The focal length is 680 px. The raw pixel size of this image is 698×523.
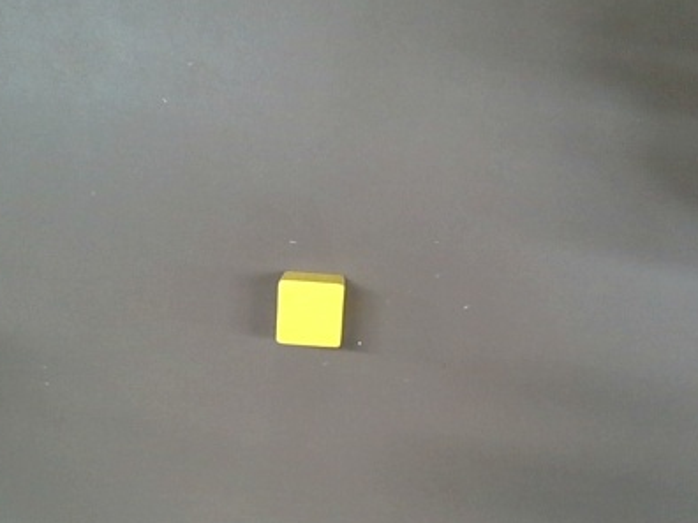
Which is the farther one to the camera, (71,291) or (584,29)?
(71,291)

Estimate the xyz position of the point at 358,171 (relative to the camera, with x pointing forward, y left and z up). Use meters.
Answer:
(0.550, -0.008, 0.071)

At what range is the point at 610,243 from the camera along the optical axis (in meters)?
0.551

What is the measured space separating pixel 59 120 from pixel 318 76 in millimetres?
211

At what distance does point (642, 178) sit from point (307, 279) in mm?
276

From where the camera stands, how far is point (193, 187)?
556mm

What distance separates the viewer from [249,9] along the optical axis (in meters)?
0.536

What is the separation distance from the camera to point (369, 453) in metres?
0.581

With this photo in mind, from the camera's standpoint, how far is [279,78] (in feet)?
1.779

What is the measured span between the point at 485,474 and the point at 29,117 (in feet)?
1.580

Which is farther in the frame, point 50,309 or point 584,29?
point 50,309

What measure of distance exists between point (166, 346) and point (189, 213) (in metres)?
0.114

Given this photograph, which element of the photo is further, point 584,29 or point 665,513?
point 665,513

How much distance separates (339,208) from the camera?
1.819 ft

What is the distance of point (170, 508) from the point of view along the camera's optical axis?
593mm

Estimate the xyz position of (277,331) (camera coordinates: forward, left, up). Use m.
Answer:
(0.519, 0.054, -0.054)

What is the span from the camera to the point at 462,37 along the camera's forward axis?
53.4 cm

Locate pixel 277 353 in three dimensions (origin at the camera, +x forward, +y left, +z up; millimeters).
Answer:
(572, 60, -78)

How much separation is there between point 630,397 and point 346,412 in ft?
0.787

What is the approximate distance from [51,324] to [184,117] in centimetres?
20.9

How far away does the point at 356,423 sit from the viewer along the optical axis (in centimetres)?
57.8
